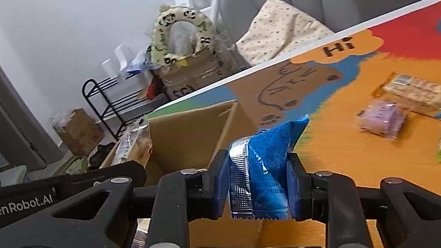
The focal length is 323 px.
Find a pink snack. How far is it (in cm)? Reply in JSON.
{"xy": [382, 118], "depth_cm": 31.6}
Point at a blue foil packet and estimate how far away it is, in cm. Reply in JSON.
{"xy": [265, 162], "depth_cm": 12.8}
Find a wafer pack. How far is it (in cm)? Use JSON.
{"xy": [419, 90], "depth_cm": 32.7}
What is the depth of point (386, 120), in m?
0.31
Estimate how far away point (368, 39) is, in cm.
51.8
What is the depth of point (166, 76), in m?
1.88
